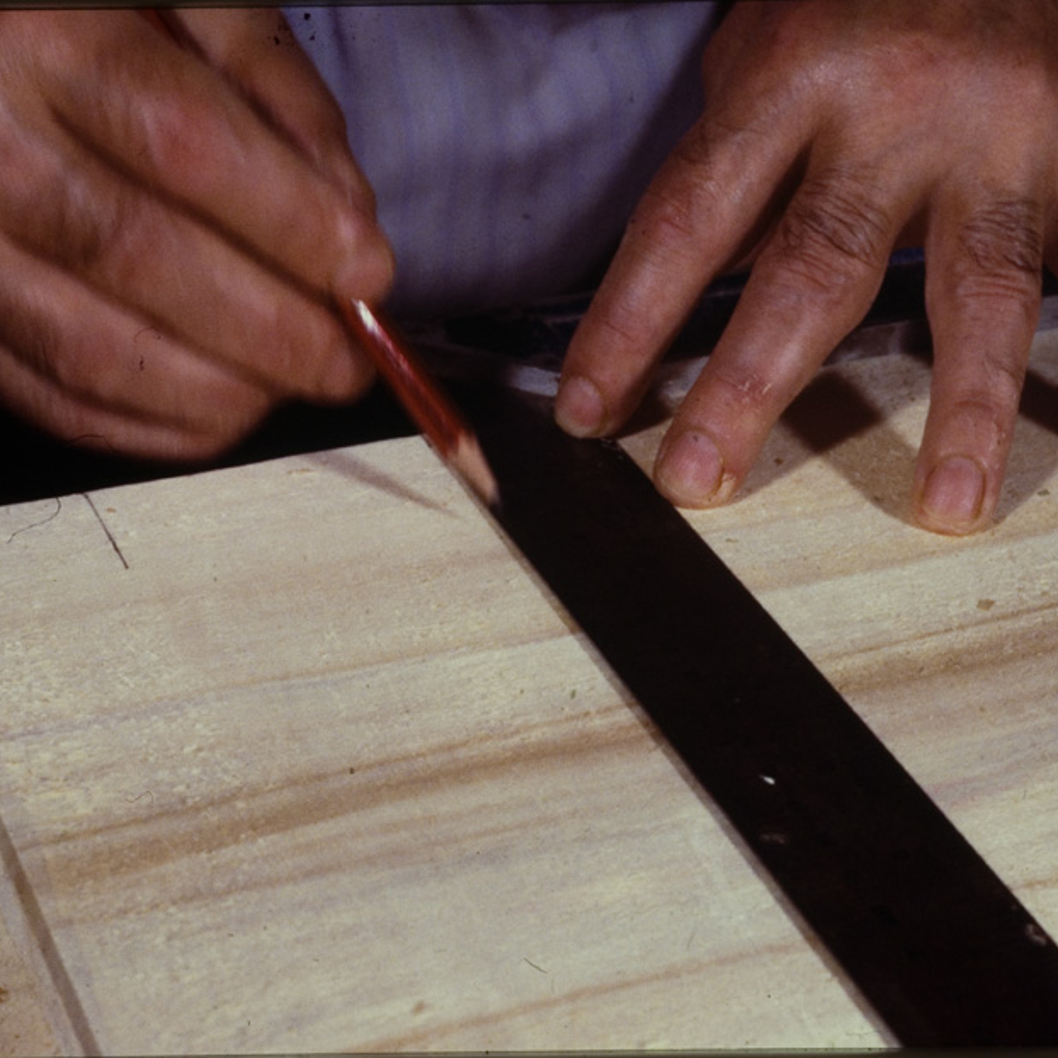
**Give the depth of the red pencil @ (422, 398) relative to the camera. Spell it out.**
Nineteen inches

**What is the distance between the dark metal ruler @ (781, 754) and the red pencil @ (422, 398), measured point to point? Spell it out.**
Four inches

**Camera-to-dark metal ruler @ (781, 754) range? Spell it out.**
Seventeen inches

